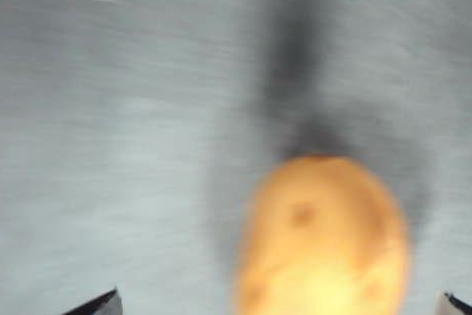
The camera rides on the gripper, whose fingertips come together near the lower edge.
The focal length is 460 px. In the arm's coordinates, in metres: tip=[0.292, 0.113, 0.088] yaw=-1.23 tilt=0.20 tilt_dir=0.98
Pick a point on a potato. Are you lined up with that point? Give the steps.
Potato: at (323, 272)
Going straight down, the gripper lands at: (295, 272)
Gap right in the picture ≈ 0.010 m
Gap up in the picture ≈ 0.001 m
Picture right, in the arm's axes = (cos(yaw), sin(yaw)) = (cos(-1.23), sin(-1.23)) = (0.334, -0.942)
Picture up, in the arm's axes = (-sin(yaw), cos(yaw)) = (0.942, 0.334)
Move = gap right · picture right + gap up · picture up = 0.010 · (0.334, -0.942) + 0.001 · (0.942, 0.334) = (0.004, -0.009) m
Target = tip + move = (0.292, 0.113) + (0.004, -0.009) = (0.296, 0.104) m
Length of the move = √(0.004² + (-0.009)²) = 0.010 m
Lined up (within 0.02 m)? 0.010 < 0.02, so yes
